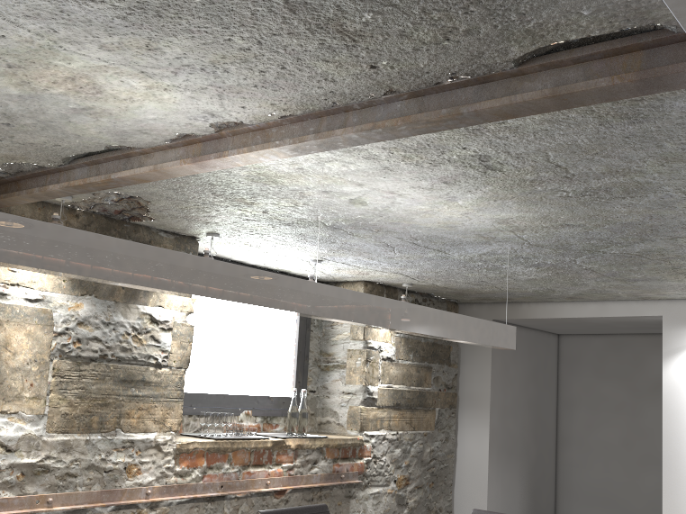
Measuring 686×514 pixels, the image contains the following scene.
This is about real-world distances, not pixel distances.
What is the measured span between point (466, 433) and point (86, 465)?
358 cm

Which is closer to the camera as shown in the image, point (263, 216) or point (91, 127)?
point (91, 127)

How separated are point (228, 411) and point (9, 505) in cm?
177

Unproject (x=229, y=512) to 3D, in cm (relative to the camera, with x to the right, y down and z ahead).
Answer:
(-63, 142, 437)

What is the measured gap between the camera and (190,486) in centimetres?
412

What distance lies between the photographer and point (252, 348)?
5.18 metres

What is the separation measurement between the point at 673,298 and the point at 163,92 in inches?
179

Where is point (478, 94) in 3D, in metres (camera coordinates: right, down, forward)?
(0.33, -0.39, 1.95)

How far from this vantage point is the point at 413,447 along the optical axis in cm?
595

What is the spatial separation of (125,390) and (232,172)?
4.95 feet

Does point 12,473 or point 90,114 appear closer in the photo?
point 90,114

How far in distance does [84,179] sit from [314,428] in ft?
10.6

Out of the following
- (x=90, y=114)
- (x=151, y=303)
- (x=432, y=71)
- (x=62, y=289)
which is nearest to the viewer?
(x=432, y=71)

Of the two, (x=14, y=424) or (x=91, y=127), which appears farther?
(x=14, y=424)

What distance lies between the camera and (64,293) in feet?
11.9

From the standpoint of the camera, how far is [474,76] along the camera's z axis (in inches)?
76.1

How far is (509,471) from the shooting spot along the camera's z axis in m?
6.59

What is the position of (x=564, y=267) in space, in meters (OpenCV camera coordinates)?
(1.26, 0.06, 4.62)

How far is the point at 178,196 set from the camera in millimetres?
3338

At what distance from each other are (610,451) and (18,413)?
537 cm

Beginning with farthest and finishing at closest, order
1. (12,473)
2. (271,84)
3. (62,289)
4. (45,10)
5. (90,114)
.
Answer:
1. (62,289)
2. (12,473)
3. (90,114)
4. (271,84)
5. (45,10)

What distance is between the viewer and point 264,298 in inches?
96.6

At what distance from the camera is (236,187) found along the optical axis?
10.3ft
